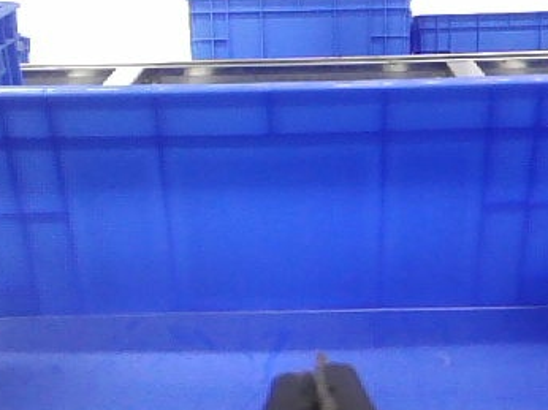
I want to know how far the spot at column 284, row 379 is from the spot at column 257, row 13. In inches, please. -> 57 in.
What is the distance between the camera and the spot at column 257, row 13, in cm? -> 149 cm.
